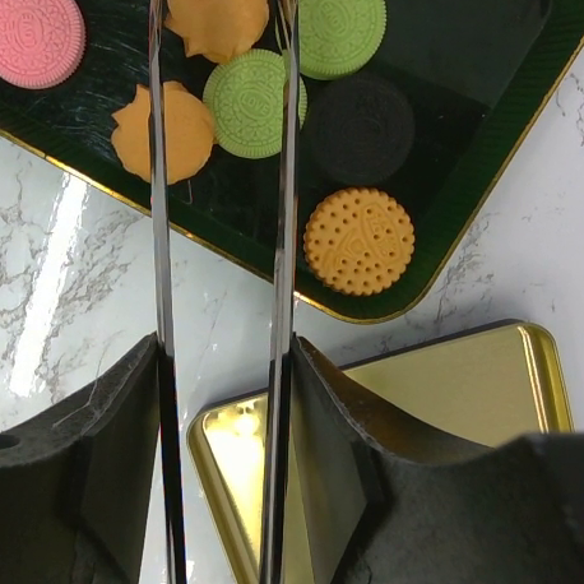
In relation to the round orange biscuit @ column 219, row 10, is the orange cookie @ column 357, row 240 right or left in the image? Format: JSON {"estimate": "right"}
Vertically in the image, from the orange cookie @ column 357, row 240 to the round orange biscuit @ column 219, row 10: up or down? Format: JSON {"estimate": "up"}
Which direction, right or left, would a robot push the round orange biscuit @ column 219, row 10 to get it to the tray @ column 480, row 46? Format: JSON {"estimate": "right"}
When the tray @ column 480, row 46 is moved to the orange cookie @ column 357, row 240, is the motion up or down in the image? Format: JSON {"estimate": "down"}
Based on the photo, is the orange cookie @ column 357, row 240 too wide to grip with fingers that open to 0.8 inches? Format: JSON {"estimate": true}
